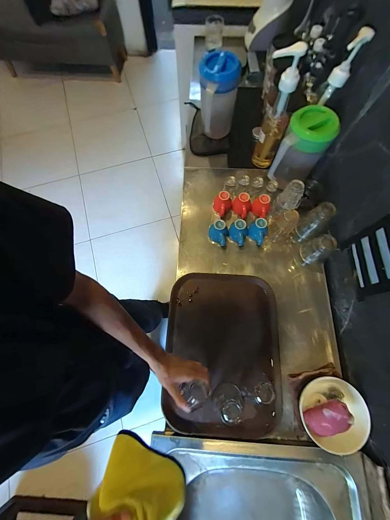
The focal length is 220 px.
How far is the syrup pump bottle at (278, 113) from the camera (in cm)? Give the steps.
Opposite edges: (295, 42), (263, 169)
True size ≈ 40.1 cm
Apparent size = √((295 − 263)² + (169 − 42)²) = 131 px
Distance = focal length × true size / apparent size = 220 × 40.1 / 131 = 67.3 cm
